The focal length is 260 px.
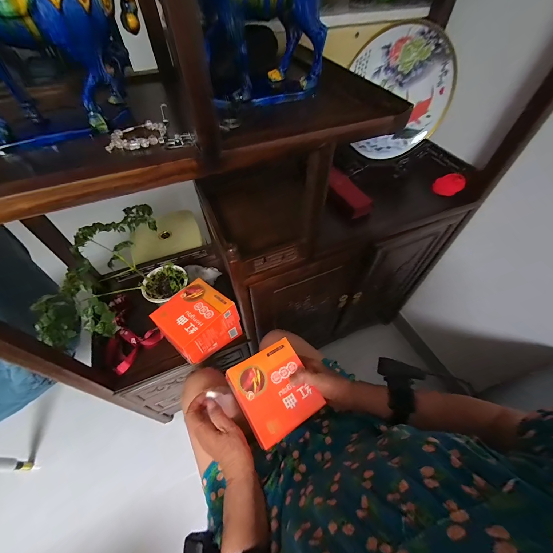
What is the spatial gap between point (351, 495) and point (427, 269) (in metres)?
0.725

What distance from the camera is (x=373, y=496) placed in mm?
245

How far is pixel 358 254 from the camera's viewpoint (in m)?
0.636

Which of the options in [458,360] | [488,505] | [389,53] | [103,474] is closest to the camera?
[488,505]

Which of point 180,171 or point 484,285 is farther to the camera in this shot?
point 484,285

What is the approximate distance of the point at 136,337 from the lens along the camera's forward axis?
2.117 feet

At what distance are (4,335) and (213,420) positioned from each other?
320 mm

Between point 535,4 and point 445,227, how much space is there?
0.419 meters

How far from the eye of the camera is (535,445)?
21.7 cm

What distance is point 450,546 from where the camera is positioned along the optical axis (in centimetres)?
17.3

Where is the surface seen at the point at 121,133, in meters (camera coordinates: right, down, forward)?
(-0.198, -0.183, 0.326)

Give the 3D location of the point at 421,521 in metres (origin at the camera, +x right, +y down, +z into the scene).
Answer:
(0.112, 0.189, 0.198)

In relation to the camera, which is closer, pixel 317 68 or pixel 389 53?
pixel 317 68

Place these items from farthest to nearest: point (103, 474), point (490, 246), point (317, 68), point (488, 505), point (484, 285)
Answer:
point (103, 474) > point (484, 285) > point (490, 246) > point (317, 68) > point (488, 505)

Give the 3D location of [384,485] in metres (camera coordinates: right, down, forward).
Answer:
(0.105, 0.202, 0.248)

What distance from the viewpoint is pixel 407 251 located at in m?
0.712

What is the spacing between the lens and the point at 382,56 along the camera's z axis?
515mm

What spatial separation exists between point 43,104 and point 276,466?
60.9cm

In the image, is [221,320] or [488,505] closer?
[488,505]

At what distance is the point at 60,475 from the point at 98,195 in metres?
1.521

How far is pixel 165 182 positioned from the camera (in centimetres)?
28.5

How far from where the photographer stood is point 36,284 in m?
0.625

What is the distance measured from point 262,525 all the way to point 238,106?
0.579m
